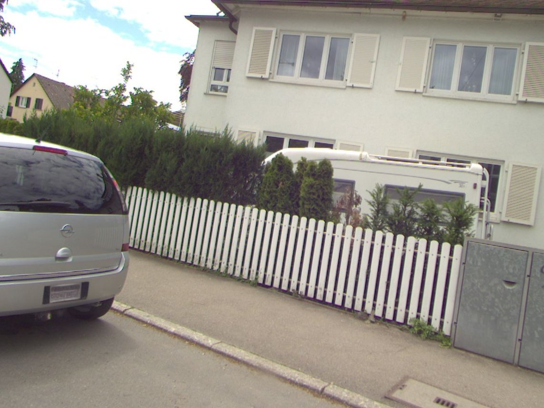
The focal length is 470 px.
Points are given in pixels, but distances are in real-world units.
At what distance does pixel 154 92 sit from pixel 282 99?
3.61 metres

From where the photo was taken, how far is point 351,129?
12.7 meters

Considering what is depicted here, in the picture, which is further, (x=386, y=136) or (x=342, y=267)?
(x=386, y=136)

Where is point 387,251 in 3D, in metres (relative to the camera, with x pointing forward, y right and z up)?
(5.76, 1.44, -0.57)

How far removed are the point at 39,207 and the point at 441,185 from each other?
6.93 m

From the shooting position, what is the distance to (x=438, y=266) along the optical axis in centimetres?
542

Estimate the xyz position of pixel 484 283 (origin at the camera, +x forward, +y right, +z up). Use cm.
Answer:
(503, 234, -84)

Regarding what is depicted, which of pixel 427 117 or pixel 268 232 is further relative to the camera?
pixel 427 117

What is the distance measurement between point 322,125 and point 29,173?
8.90 m

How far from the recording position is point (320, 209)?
6575 mm

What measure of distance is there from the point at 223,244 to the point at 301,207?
131 cm

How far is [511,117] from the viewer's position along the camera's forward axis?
11.2 metres

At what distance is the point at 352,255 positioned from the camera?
6377mm

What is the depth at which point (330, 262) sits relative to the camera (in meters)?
6.27

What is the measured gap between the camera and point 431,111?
11.9 metres

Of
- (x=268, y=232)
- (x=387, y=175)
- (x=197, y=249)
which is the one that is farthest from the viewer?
(x=387, y=175)

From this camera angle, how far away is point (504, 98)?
11359mm

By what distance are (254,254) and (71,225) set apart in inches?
148

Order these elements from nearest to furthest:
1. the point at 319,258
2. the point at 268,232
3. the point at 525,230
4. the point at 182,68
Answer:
the point at 319,258 < the point at 268,232 < the point at 525,230 < the point at 182,68

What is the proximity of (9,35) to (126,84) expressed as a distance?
1273 cm

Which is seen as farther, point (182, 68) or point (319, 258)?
point (182, 68)

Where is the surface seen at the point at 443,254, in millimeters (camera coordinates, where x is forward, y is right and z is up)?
(5681, 2117, -607)

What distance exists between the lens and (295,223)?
6.56 m
